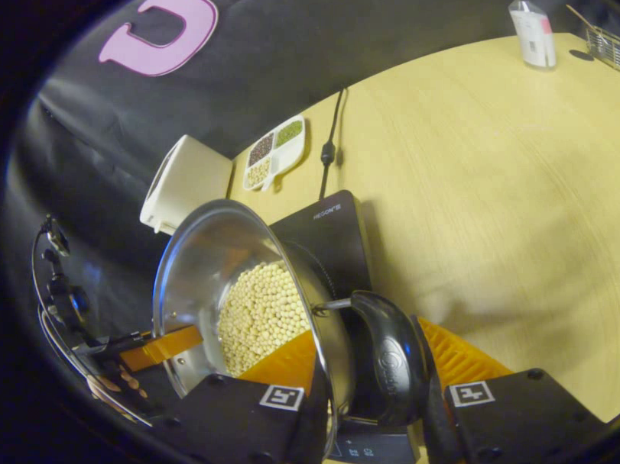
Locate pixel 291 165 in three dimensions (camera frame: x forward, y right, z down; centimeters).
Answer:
(39.5, -3.4, -12.4)

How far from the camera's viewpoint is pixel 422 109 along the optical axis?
0.928 ft

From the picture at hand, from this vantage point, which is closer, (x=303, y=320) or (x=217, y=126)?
(x=303, y=320)

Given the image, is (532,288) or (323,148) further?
(323,148)

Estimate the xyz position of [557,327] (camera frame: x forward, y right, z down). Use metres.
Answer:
(0.106, 0.192, 0.096)

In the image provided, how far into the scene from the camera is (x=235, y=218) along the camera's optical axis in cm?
22.0

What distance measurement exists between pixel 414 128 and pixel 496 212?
0.577ft

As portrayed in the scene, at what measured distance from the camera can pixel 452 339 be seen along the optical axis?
3.96 inches

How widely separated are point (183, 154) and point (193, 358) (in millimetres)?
429

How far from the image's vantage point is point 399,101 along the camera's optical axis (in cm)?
31.8

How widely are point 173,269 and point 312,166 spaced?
266mm

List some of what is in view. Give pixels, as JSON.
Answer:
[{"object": "small bottle", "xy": [532, 27]}, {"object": "little wire basket", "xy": [605, 46]}]

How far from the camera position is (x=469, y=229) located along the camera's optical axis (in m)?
0.193

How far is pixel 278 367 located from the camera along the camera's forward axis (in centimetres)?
9.8

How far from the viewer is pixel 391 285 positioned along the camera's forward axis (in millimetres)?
229

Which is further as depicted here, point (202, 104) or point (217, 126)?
point (217, 126)

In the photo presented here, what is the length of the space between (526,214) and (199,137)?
2.128 ft

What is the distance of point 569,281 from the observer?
0.365 feet
